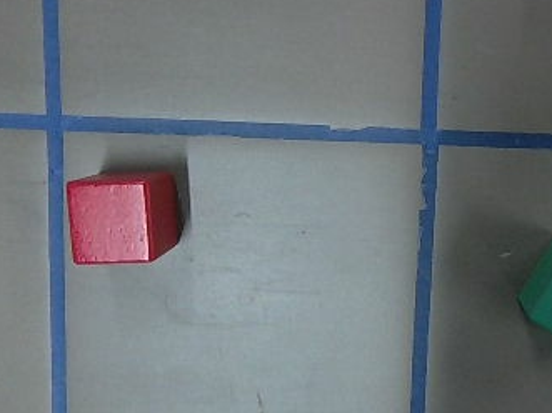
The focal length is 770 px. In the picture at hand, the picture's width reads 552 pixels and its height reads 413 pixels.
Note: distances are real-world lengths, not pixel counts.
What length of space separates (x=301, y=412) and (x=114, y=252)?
166mm

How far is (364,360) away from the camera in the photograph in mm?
506

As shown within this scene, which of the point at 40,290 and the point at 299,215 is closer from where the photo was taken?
the point at 299,215

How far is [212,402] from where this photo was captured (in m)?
0.526

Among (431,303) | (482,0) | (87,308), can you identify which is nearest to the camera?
(482,0)

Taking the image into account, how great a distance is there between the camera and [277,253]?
503 mm

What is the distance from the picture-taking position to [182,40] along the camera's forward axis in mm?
490

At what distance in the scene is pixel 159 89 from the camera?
49.7 cm

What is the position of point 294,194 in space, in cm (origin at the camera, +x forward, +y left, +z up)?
(49.5, -1.2, 0.8)

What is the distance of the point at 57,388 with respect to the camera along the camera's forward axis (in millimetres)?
540

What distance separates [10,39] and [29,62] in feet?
0.059

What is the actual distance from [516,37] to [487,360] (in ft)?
0.685

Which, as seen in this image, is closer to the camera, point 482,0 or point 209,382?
point 482,0

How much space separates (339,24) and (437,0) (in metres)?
0.062

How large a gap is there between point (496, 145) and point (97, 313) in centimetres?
28.2

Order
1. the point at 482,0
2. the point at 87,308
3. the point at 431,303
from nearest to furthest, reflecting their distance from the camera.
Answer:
the point at 482,0 → the point at 431,303 → the point at 87,308

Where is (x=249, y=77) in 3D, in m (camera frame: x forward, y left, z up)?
(0.487, 0.016, 0.081)

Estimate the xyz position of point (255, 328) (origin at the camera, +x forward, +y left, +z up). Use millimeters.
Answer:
(513, 13, -81)

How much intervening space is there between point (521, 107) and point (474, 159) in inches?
1.70

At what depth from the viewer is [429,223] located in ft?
1.593

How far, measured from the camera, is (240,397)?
1.715 ft

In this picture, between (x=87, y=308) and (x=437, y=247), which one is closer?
(x=437, y=247)

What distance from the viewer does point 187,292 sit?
0.516 m
